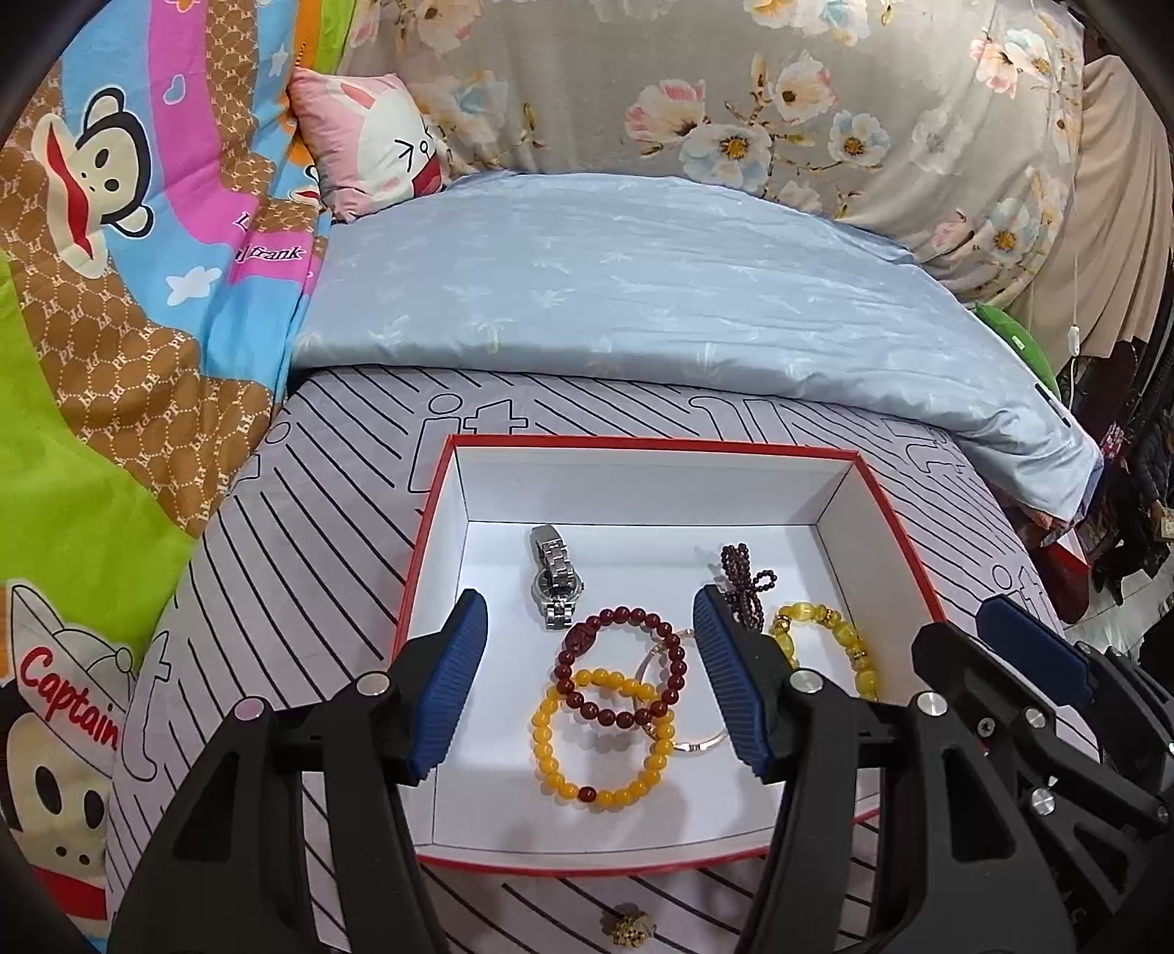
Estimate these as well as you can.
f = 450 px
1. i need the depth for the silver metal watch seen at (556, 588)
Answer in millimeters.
It's about 217mm away.
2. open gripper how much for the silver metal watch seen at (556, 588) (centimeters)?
Probably around 2.3cm.
